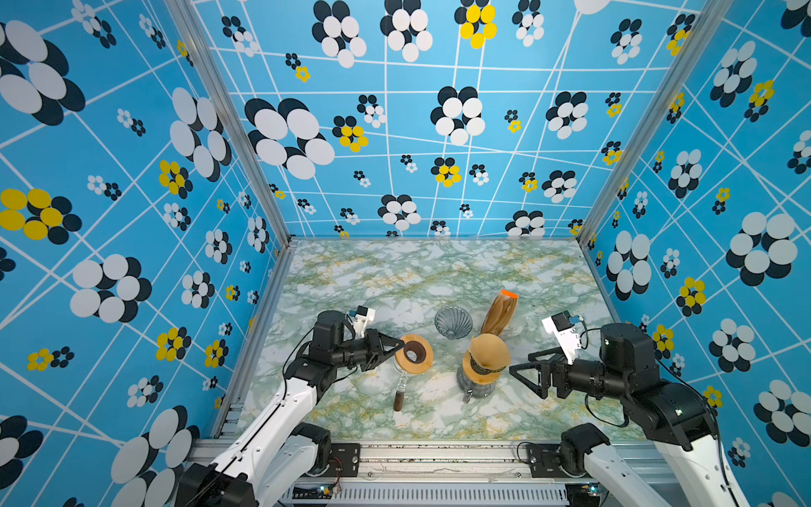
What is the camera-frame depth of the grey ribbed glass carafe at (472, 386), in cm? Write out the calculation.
Physical size ≈ 9.4 cm
Edge pixels: (456, 379), (489, 394)
Apparent size = √((489 - 456)² + (394 - 379)²) = 36 px
Focal length ≈ 310 px
Distance = focal length × physical size / apparent size = 310 × 9.4 / 36 = 80.9 cm
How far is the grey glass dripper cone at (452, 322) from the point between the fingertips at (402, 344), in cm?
23.5
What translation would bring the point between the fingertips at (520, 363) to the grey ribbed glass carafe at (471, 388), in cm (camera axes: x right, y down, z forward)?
-7.5, 11.0, 14.4
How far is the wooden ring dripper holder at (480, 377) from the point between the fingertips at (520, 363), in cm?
16.5
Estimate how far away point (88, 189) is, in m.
0.53
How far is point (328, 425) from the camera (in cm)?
80.8
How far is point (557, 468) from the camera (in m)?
0.73
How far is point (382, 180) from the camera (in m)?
1.07
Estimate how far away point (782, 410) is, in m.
0.59
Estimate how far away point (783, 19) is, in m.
0.58
